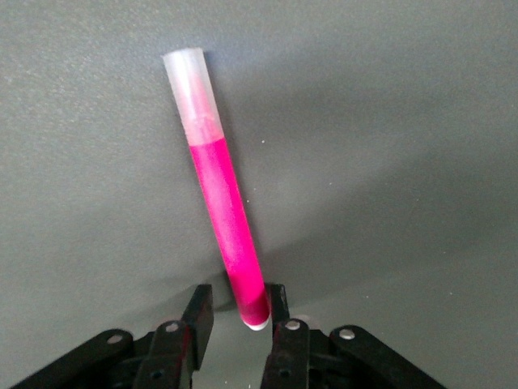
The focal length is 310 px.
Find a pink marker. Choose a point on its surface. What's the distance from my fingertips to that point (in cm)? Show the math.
Where the fingertips would meet: pixel (241, 316), depth ≈ 16.4 cm
Pink marker: pixel (186, 66), depth ≈ 12.0 cm
Ahead = object depth - fingertip depth = 12.0 - 16.4 = -4.4 cm
Right of the fingertips ≈ -1.9 cm
Down from the fingertips ≈ -11.3 cm
Distance = √(ahead² + right² + down²) = √((-4.4)² + (-1.9)² + (-11.3)²) = 12.3 cm
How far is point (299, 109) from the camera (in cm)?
13.7
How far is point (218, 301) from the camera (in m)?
0.17
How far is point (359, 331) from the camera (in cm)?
11.0
